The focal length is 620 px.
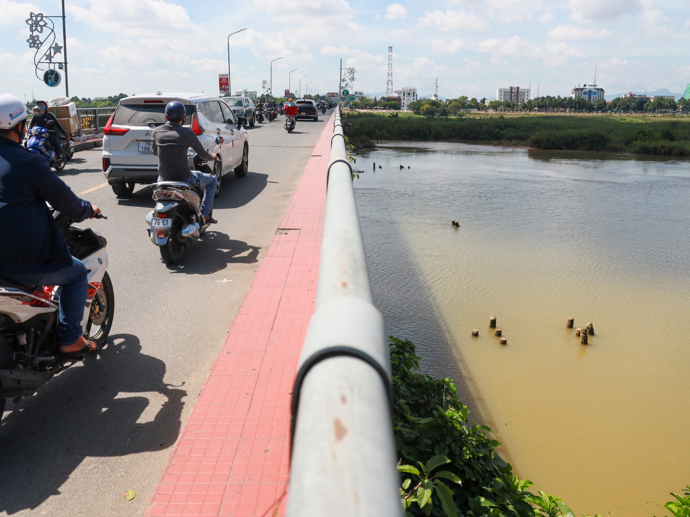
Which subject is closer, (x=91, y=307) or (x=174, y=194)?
(x=91, y=307)

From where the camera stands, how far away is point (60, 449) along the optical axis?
3430 millimetres

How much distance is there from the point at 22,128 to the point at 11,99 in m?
0.19

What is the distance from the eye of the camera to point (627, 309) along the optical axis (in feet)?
28.7

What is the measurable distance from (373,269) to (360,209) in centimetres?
548

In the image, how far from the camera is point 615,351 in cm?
737

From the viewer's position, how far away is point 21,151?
3.50 m

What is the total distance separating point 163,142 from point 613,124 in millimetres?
52098

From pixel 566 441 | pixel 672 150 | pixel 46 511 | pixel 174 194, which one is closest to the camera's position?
pixel 46 511

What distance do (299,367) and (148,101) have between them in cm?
1031

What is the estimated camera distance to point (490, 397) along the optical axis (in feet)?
20.2

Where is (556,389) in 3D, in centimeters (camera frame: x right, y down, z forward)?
(217, 135, 643)

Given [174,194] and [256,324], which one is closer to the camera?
[256,324]

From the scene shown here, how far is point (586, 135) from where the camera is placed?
40400mm

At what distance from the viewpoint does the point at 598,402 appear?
20.4 ft

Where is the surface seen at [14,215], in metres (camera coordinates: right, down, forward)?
(-1.87, -0.24, 3.45)

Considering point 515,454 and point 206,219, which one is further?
point 206,219

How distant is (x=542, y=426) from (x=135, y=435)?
3.73 m

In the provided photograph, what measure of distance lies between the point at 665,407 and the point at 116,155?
354 inches

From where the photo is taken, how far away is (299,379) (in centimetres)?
128

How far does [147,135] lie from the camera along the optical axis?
415 inches

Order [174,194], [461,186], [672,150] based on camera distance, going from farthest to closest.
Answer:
[672,150] > [461,186] > [174,194]

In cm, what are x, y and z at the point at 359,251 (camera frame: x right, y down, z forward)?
(5, -2, 207)
